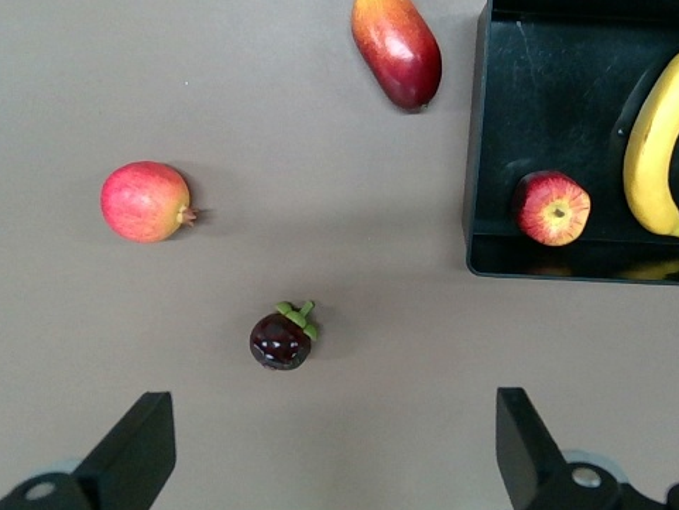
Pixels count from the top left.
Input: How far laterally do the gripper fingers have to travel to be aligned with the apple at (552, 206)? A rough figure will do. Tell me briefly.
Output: Just about 17 cm to the right.
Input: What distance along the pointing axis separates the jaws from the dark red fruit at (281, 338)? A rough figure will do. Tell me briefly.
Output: Still 36 cm.
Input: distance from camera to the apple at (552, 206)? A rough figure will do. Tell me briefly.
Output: Looks like 49 cm.
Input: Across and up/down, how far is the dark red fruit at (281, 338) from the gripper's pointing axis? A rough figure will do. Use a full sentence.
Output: It's 8 cm to the left and 11 cm down in the gripper's frame.
